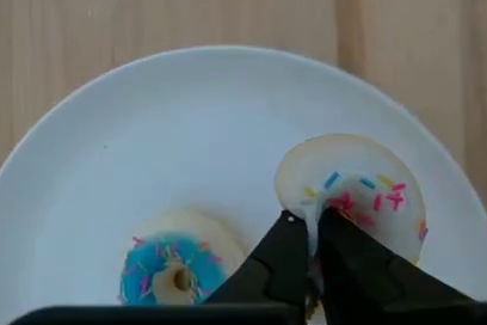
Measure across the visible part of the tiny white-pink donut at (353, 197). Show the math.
Real size ≈ 4.0 cm
Opposite edges: (276, 190), (424, 203)
Size in pixels = sqrt((424 - 276)^2 + (203 - 190)^2) = 149 px
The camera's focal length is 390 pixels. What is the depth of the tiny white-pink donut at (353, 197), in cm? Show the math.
Depth = focal length * real size / size in pixels = 390 * 4.0 / 149 = 10.5 cm
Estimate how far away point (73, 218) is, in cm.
14.1
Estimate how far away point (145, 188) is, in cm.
14.1
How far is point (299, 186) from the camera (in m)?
0.099
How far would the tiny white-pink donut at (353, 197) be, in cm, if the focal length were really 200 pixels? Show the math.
Depth = focal length * real size / size in pixels = 200 * 4.0 / 149 = 5.4 cm
